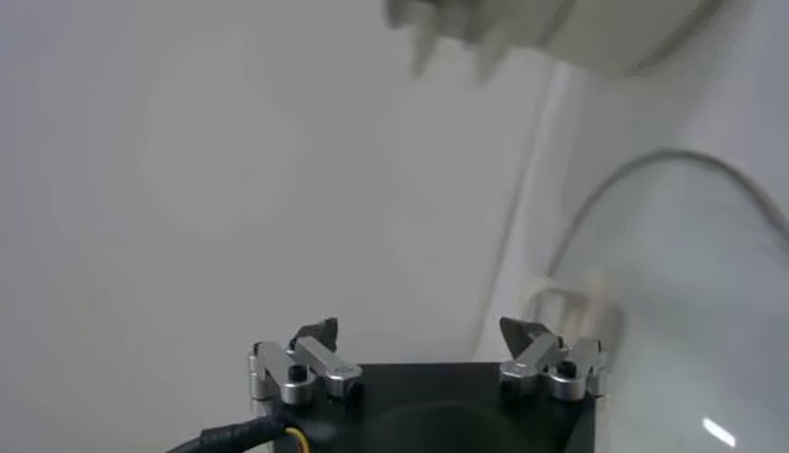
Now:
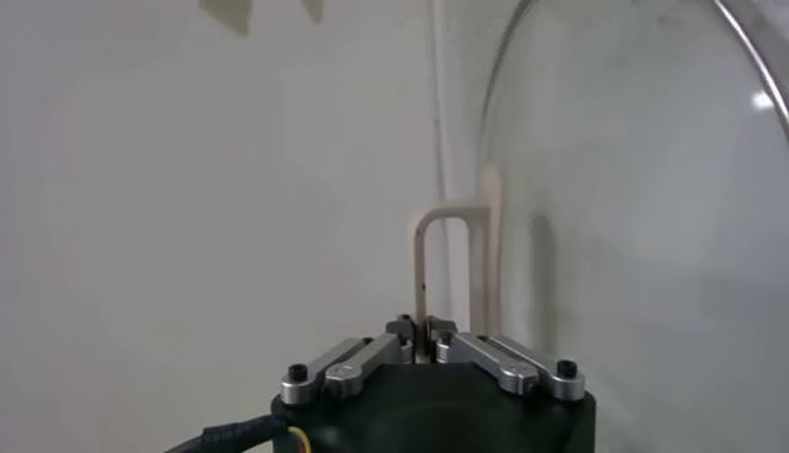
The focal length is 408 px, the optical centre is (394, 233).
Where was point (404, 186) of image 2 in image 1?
[475, 219]
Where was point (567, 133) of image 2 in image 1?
[659, 262]
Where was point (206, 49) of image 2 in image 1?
[349, 50]
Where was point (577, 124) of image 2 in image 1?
[670, 261]
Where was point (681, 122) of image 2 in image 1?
[751, 304]
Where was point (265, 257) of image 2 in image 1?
[337, 239]
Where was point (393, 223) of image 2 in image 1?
[454, 247]
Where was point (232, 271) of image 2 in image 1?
[305, 241]
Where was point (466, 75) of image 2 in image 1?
[572, 158]
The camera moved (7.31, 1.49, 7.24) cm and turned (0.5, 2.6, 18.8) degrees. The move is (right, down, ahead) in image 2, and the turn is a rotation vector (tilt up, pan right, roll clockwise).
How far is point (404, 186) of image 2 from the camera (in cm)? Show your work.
Match in image 1: (475, 219)
Lens distortion: small
Corrected for the turn = (475, 219) rotated by (-0.5, -2.6, -18.8) degrees = (448, 200)
Parallax in x = 448 − 404 = 44 px
Pixels from centre = 448 − 394 = 54 px
Depth = (focal length × move right − pixels from centre × move ahead) ÷ parallax = (408 × 7.31 − 54 × 7.24) ÷ 44 = (2982.48 − 390.96) ÷ 44 = 2591.52 ÷ 44 = 58.9 cm
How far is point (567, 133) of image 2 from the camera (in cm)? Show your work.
Match in image 1: (659, 262)
Lens distortion: small
Corrected for the turn = (659, 262) rotated by (-0.5, -2.6, -18.8) degrees = (630, 183)
Parallax in x = 630 − 567 = 63 px
Pixels from centre = 630 − 394 = 236 px
Depth = (focal length × move right − pixels from centre × move ahead) ÷ parallax = (408 × 7.31 − 236 × 7.24) ÷ 63 = (2982.48 − 1708.64) ÷ 63 = 1273.84 ÷ 63 = 20.2 cm
